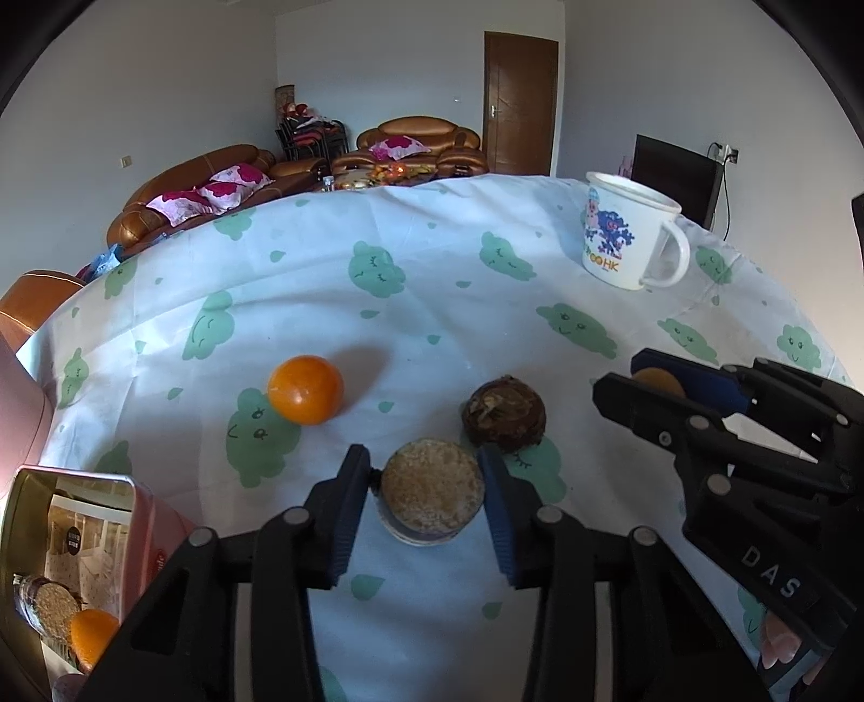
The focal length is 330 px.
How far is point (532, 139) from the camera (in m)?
3.163
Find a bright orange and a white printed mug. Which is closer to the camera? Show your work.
Bright orange: at (305, 390), depth ~ 14.8 cm
White printed mug: at (626, 232), depth ~ 23.1 cm
Compare the depths: 14.8 < 23.1
Closer to the camera: bright orange
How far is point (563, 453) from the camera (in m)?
0.149
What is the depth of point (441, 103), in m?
2.956
